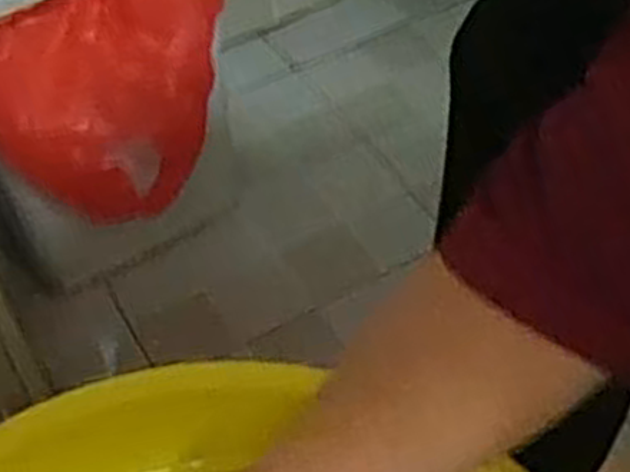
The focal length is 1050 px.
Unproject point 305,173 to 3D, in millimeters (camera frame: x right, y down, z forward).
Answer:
(-10, -63, 1062)

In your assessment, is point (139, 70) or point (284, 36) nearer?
point (139, 70)

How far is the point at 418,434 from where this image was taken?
0.378 meters

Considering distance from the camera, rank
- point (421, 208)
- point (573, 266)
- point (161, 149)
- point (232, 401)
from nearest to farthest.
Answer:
point (573, 266) < point (232, 401) < point (161, 149) < point (421, 208)

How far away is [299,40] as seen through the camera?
129.7 centimetres

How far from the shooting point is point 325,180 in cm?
106.9

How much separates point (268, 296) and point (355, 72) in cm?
28.7

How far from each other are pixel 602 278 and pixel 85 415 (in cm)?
25.6

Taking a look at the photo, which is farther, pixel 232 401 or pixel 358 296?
pixel 358 296

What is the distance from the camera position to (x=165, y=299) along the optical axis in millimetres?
1005

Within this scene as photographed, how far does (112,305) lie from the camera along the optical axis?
983 mm

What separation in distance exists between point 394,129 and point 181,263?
0.887 ft

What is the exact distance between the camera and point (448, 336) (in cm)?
36.4

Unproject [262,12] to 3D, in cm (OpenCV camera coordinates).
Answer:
(-6.2, -26.7, 125.2)

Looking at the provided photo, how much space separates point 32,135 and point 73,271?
0.183 m

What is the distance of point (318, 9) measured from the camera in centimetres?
129.1

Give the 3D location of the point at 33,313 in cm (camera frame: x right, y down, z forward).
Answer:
(-25.6, 7.1, 95.1)

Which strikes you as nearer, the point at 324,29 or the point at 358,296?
the point at 358,296

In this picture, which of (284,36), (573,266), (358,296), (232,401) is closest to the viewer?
(573,266)

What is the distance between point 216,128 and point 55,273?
0.221 meters

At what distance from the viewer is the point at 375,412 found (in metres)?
0.379

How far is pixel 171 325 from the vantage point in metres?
1.006

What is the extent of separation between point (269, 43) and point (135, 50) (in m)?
0.465
